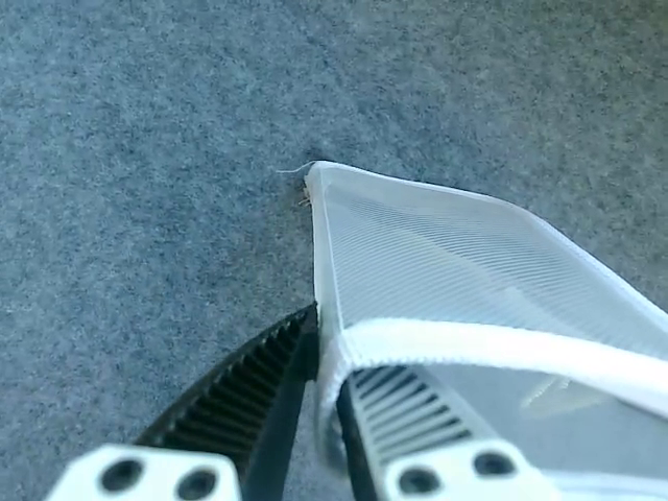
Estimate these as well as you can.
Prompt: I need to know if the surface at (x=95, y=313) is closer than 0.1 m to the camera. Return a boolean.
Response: false

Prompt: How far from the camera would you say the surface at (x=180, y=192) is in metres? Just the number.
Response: 0.287

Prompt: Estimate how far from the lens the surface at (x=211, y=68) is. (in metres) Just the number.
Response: 0.302

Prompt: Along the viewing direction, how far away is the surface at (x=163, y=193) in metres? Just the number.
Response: 0.286

